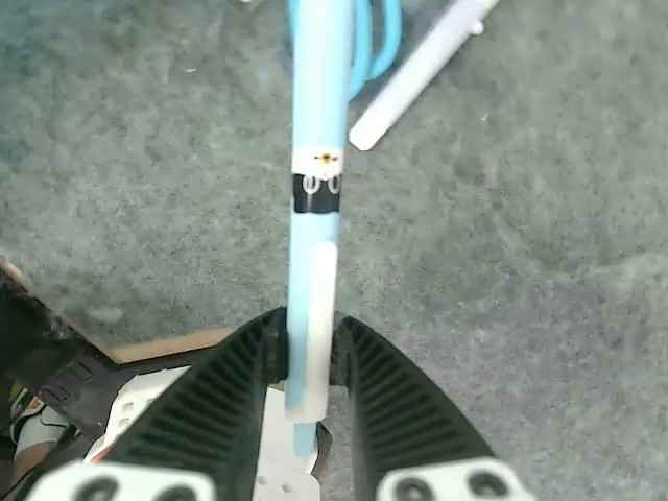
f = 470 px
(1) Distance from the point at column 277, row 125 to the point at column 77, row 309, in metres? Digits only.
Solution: 0.127
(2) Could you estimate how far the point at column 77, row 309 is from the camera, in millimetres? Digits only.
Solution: 220
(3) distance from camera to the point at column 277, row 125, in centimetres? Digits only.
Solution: 19.9
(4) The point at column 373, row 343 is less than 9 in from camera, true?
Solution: yes
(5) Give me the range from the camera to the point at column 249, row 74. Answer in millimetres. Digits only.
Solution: 192
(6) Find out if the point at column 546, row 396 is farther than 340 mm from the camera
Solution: no
